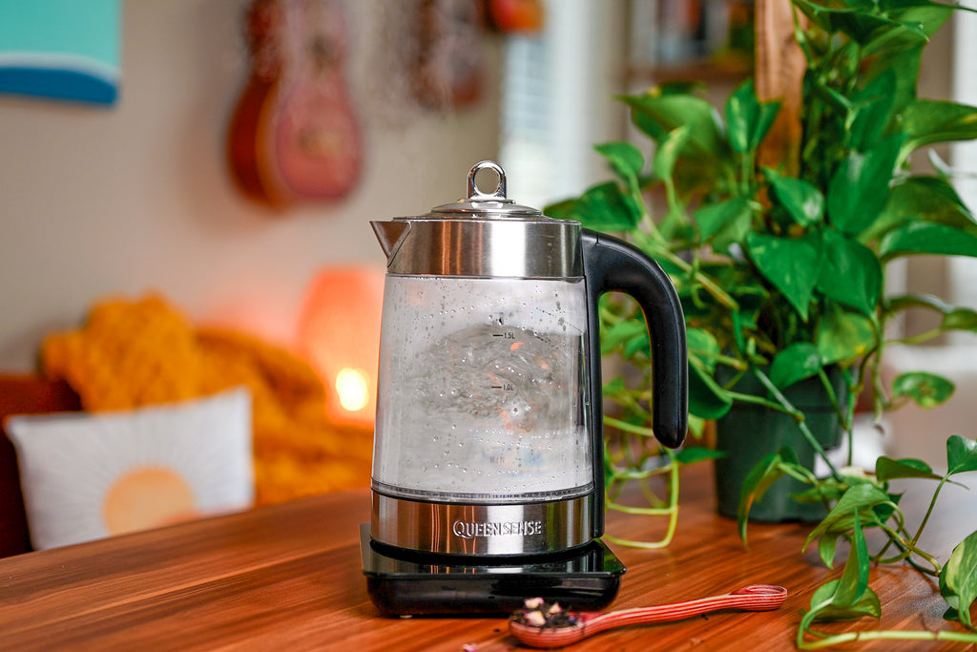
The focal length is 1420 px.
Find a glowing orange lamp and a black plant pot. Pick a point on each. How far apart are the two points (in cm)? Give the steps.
Glowing orange lamp: pixel (344, 338), depth ≈ 252.2 cm
Black plant pot: pixel (770, 438), depth ≈ 123.2 cm
Offset across the image ≈ 50.6 cm
Depth offset = 252.2 − 123.2 = 129.0 cm
Distance = √(offset across the image² + depth offset²) = √(50.6² + 129.0²) = 138.6 cm
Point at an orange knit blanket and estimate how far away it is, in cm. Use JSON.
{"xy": [211, 367], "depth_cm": 222.9}
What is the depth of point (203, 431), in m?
1.986
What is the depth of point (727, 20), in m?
3.412
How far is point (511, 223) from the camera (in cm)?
104.4
